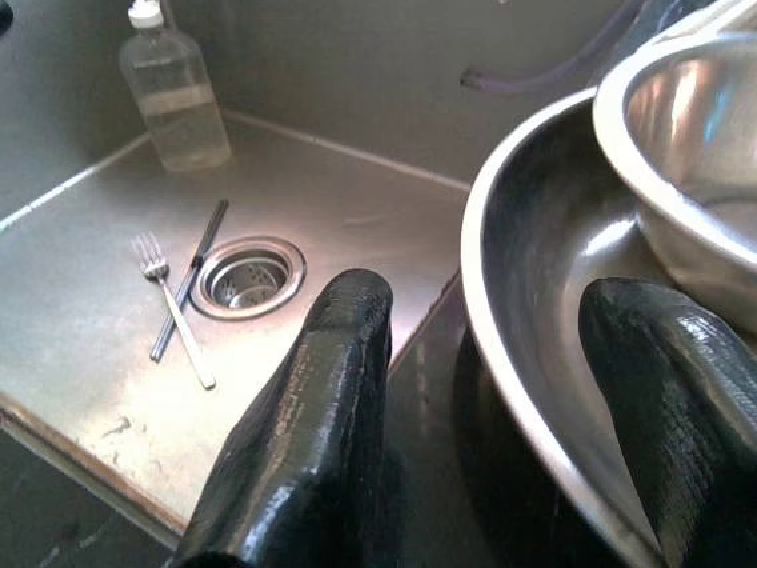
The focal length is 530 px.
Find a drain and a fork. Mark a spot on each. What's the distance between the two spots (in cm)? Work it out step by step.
Drain: at (249, 275), depth ~ 48.6 cm
Fork: at (152, 262), depth ~ 49.1 cm
Gap in the image plane ~ 9.2 cm
Depth gap = 49.1 - 48.6 = 0.5 cm
Straight-line distance = sqrt(gap in the image plane**2 + depth gap**2) = sqrt(9.2**2 + 0.5**2) = 9.2 cm
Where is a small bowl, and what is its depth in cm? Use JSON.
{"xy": [724, 128], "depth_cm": 16.0}
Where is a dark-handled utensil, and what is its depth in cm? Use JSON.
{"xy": [215, 222], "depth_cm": 52.8}
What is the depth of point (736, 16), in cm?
21.2
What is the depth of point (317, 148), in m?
0.599
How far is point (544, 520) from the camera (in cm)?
10.6
